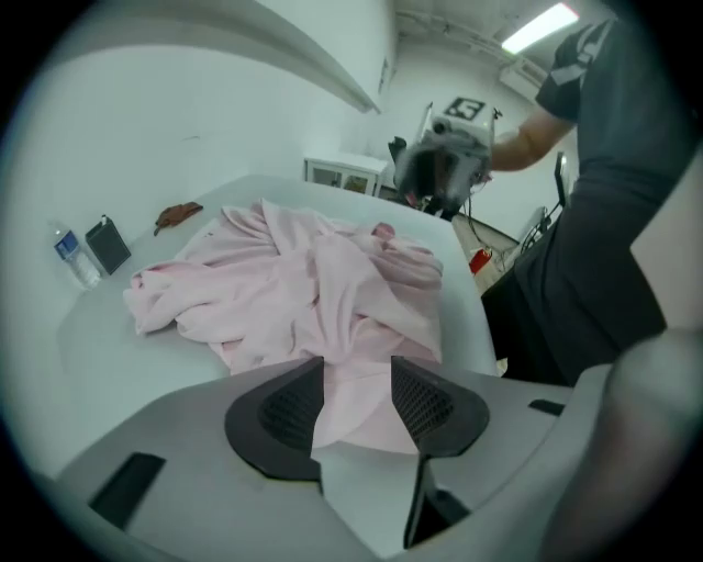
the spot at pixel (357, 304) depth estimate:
9.8 inches
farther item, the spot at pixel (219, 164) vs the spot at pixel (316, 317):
the spot at pixel (219, 164)
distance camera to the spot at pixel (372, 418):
6.3 inches
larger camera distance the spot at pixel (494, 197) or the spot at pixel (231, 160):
the spot at pixel (494, 197)
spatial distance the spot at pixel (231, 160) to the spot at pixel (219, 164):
2.7 inches
